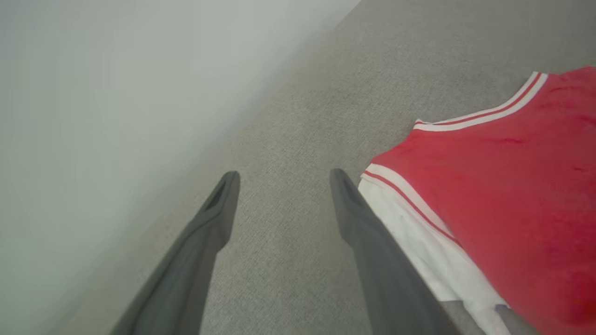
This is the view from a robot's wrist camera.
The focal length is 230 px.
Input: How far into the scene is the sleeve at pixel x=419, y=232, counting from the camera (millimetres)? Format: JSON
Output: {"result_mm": 182}
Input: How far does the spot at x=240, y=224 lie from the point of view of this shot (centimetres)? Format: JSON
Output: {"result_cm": 25.2}
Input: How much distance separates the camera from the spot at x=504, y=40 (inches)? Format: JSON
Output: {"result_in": 11.2}
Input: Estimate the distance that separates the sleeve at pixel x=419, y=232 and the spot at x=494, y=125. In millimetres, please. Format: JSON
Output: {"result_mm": 145}
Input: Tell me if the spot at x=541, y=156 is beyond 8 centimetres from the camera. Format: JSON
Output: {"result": true}
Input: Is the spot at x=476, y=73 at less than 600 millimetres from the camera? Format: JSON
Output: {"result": true}
